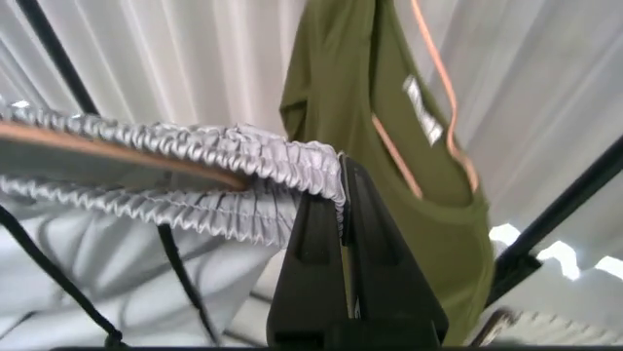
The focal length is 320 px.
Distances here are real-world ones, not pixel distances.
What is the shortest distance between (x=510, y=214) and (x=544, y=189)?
17.2 cm

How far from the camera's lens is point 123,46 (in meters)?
1.229

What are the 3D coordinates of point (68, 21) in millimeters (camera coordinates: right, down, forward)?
(-917, -584, 1176)

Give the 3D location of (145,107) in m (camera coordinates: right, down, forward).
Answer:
(-0.765, -0.316, 1.452)

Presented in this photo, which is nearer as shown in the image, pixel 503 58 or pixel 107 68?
pixel 503 58

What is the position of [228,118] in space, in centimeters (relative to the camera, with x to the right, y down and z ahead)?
(-35.2, -24.7, 135.6)

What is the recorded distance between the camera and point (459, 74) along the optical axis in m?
0.897

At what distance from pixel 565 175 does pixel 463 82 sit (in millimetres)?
478

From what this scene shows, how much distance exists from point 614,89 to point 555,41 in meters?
0.210

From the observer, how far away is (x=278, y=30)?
1.001 m

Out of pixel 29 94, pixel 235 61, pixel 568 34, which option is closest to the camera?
pixel 568 34

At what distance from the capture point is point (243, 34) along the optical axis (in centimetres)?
105.1

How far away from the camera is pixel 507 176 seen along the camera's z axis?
3.582 ft

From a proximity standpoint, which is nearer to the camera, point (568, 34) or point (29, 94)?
point (568, 34)

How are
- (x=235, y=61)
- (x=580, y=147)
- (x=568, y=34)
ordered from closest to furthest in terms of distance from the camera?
(x=568, y=34), (x=580, y=147), (x=235, y=61)

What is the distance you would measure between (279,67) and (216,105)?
0.385 m

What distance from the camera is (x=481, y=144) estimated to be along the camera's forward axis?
40.79 inches

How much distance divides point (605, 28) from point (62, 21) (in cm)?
171.4

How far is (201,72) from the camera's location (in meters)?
1.218

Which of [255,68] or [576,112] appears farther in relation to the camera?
[255,68]

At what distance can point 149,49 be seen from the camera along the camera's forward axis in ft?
3.923

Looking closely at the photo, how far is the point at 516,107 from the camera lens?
913 mm

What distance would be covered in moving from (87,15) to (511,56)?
141.9cm
